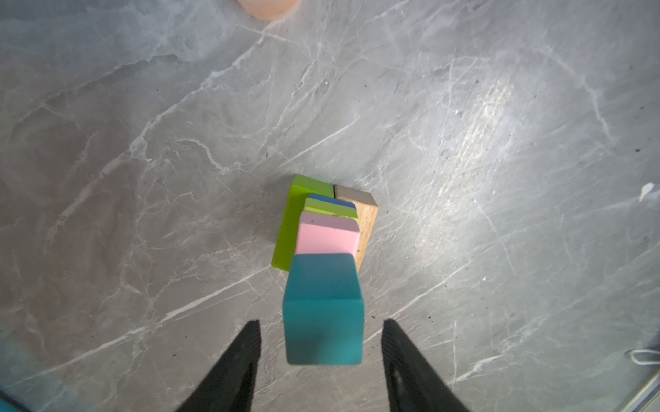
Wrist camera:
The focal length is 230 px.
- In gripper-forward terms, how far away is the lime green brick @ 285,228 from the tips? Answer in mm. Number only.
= 73
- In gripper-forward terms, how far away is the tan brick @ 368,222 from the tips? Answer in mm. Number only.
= 72
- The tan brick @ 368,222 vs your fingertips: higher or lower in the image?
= higher
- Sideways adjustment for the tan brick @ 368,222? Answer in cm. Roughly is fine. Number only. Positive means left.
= -3
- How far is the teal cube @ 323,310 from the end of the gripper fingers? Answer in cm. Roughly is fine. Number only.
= 2
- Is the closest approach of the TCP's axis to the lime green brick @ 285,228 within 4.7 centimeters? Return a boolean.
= true
